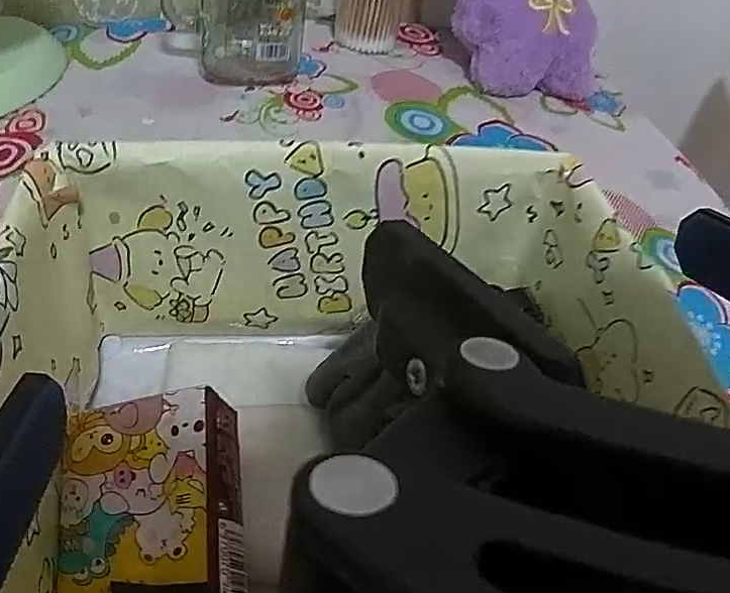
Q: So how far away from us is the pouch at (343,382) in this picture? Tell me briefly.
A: In this image, the depth of the pouch at (343,382) is roughly 18.5 centimeters.
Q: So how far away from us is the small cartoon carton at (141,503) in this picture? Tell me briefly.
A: In this image, the depth of the small cartoon carton at (141,503) is roughly 15.4 centimeters.
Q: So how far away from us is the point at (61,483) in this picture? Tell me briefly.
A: In this image, the depth of the point at (61,483) is roughly 15.5 centimeters.
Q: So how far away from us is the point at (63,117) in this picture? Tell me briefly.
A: In this image, the depth of the point at (63,117) is roughly 36.2 centimeters.
